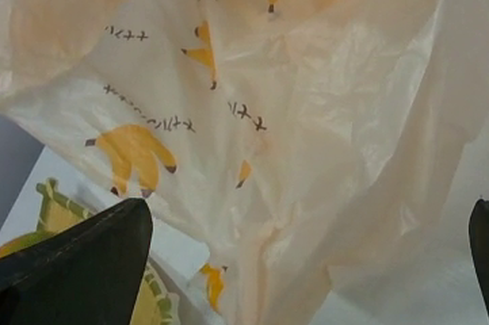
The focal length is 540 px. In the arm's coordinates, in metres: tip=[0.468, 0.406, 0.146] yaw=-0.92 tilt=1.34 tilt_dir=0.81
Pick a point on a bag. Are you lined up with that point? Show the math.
Bag: at (245, 30)
Going straight down, the gripper lands at: (344, 225)
Gap right in the picture ≈ -0.118 m
Gap up in the picture ≈ 0.167 m
Picture right, in the arm's axes = (cos(yaw), sin(yaw)) = (cos(-0.92), sin(-0.92)) = (0.606, -0.796)
Picture up, in the arm's axes = (-sin(yaw), cos(yaw)) = (0.796, 0.606)
Move = gap right · picture right + gap up · picture up = -0.118 · (0.606, -0.796) + 0.167 · (0.796, 0.606) = (0.061, 0.195) m
Goal = tip + move = (0.468, 0.406) + (0.061, 0.195) = (0.529, 0.601) m
Distance to move = √(0.061² + 0.195²) = 0.204 m
Lined up (within 0.02 m)? 0.204 ≥ 0.02, so no
